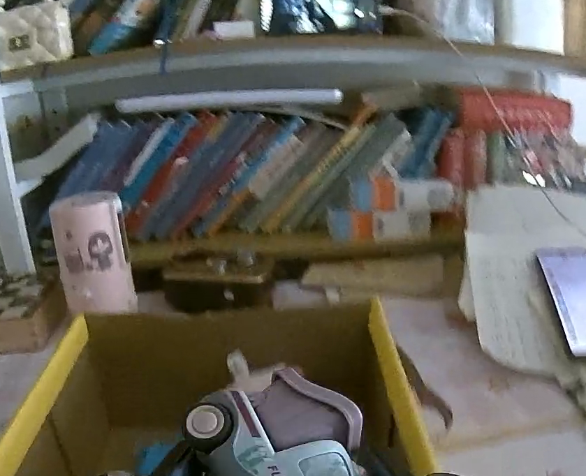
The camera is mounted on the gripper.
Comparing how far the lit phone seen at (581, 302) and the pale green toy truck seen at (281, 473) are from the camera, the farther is the lit phone.
